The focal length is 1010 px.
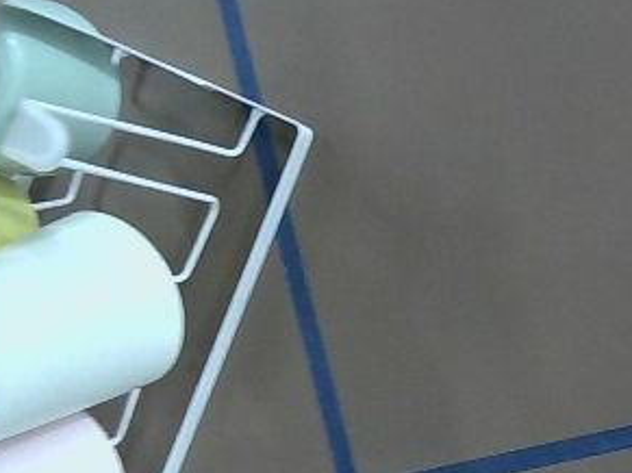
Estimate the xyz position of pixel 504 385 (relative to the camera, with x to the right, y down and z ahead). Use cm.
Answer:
(8.6, 6.8, 45.3)

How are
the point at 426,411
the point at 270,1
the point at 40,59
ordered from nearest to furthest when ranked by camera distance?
the point at 40,59 → the point at 426,411 → the point at 270,1

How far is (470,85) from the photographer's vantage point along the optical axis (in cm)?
46.5

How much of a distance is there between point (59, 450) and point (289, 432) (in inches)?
4.81

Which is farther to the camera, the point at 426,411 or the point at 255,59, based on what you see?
the point at 255,59

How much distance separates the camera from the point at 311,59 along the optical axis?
0.490 metres

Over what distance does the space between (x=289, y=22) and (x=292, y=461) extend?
21.1 centimetres

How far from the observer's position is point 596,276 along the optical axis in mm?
443

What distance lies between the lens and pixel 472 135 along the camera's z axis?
1.522 feet

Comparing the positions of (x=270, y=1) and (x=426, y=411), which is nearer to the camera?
(x=426, y=411)

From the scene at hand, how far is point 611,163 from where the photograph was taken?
44.3 cm

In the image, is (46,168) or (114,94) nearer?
(46,168)

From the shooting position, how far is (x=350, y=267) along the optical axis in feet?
1.572

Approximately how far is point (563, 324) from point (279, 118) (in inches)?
6.47

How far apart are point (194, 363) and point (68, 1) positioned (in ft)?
0.646

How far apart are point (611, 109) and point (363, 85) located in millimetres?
117

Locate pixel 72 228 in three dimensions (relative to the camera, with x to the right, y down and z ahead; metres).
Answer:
(-0.093, -0.003, 0.401)

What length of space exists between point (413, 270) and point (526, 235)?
0.055m

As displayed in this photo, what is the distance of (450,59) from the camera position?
1.538 ft

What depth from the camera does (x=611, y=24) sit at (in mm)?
446

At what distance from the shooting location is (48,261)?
15.02 inches

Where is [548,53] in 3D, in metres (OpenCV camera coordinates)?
(0.106, -0.084, 0.455)

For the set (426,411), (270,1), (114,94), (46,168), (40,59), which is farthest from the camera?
(270,1)
